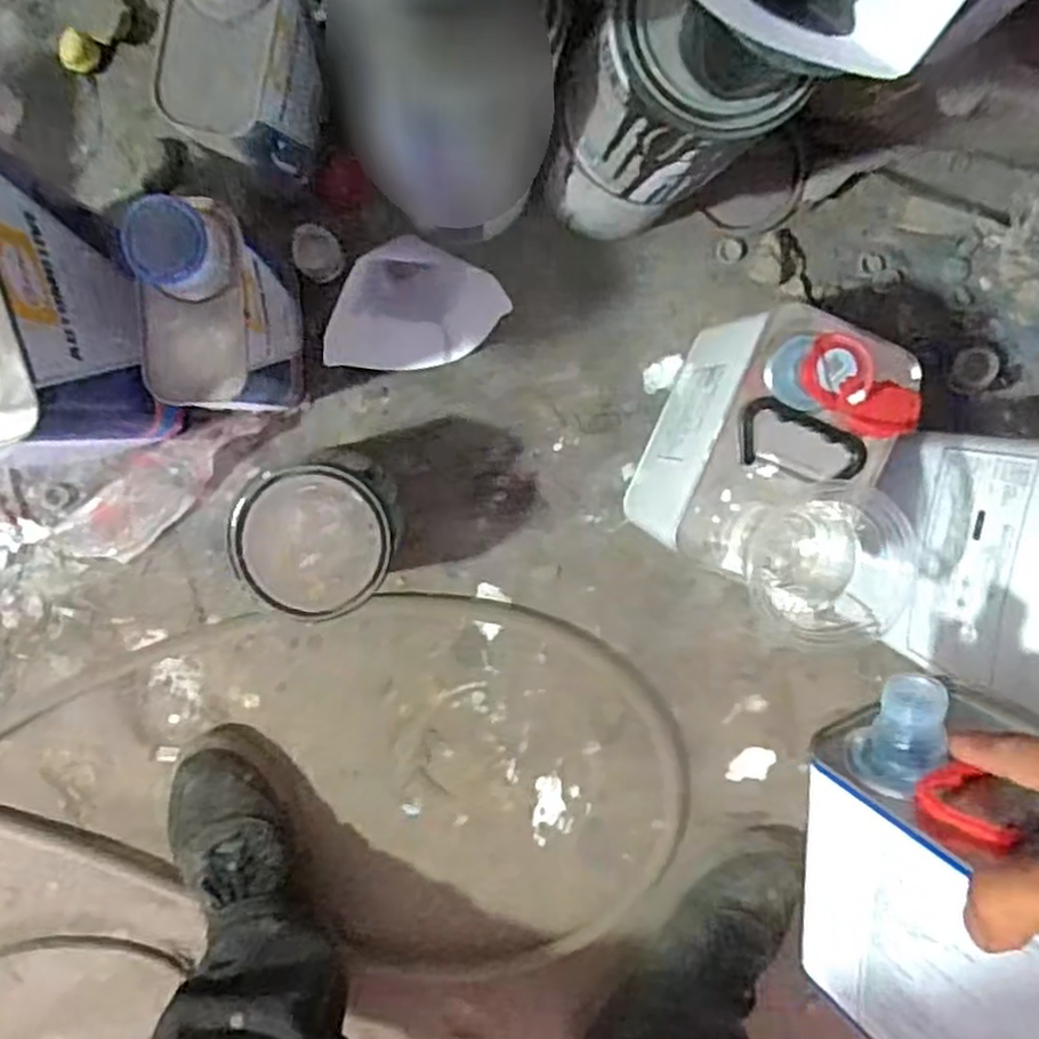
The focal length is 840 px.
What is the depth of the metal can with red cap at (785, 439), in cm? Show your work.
Opposite edges: (832, 315), (715, 569)
Actual size ≈ 19.6 cm
Size in pixels = √((832 − 715)² + (569 − 315)²) = 280 px
Depth = focal length × actual size ÷ size in pixels = 840 × 19.6 ÷ 280 = 58.8 cm
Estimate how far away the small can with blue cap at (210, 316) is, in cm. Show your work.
Opposite edges: (209, 198), (209, 409)
Actual size ≈ 13.7 cm
Size in pixels = 409 − 198 = 211 px
Depth = focal length × actual size ÷ size in pixels = 840 × 13.7 ÷ 211 = 54.5 cm
